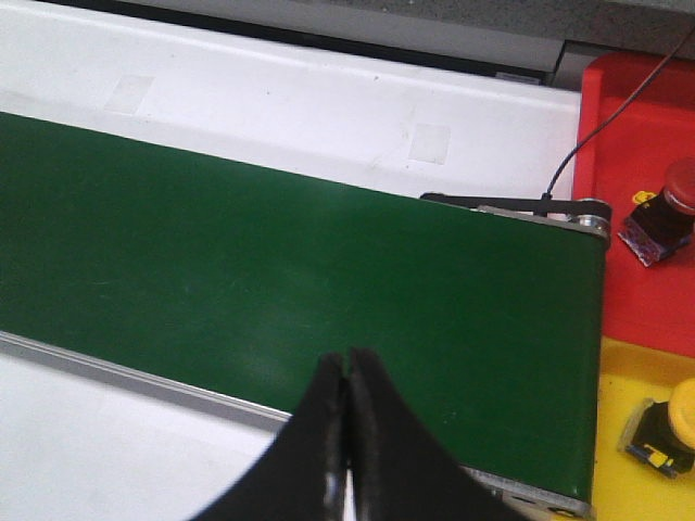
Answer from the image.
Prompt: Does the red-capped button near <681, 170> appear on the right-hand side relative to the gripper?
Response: yes

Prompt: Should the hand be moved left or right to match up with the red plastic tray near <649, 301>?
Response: right

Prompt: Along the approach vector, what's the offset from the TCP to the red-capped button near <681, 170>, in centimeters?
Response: approx. 23.2 cm

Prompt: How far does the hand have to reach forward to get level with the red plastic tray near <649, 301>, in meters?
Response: approx. 0.237 m

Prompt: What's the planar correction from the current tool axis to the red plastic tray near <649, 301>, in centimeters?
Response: right: 20.5 cm and down: 9.3 cm

